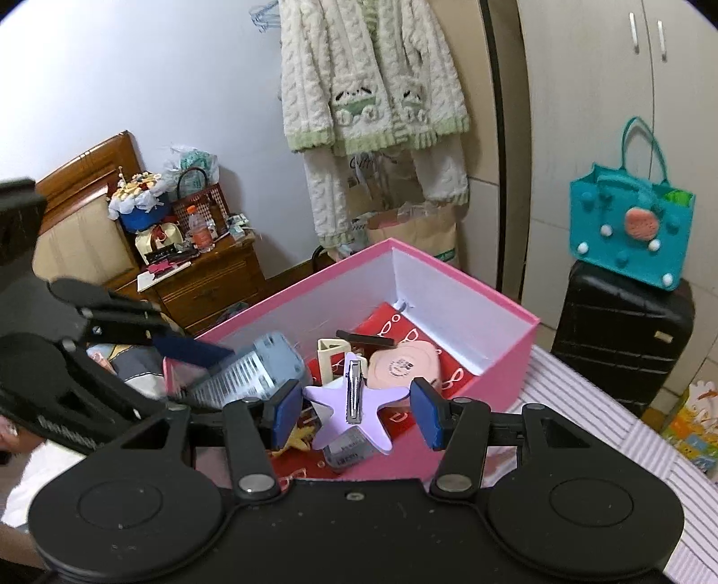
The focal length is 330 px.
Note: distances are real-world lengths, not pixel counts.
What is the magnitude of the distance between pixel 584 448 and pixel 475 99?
1.171 meters

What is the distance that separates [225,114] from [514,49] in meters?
1.112

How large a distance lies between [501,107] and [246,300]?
3.443 ft

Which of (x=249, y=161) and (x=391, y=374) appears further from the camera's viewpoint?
(x=249, y=161)

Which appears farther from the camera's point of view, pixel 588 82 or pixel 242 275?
pixel 242 275

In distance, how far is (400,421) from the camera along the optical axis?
0.301 meters

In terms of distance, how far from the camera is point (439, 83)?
0.813 m

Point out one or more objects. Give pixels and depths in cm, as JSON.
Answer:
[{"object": "wooden nightstand", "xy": [211, 279], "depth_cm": 111.3}, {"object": "box", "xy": [516, 314], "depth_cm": 26.1}, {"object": "black suitcase", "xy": [623, 323], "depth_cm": 57.7}, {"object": "purple star hair clip", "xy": [352, 404], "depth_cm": 14.5}]

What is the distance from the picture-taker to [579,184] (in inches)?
21.92

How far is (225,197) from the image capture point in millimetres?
1339

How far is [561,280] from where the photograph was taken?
35.50 inches

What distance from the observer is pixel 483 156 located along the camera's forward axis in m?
1.021

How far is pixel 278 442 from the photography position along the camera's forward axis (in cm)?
9.9

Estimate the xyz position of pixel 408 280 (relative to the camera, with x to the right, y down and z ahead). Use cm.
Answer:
(6.4, -3.8, 39.3)

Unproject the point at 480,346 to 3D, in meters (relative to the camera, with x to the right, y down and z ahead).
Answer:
(0.127, 0.034, 0.319)

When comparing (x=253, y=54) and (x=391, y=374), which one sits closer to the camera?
(x=391, y=374)

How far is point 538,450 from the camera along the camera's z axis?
0.201 feet

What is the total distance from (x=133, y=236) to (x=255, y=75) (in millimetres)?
830
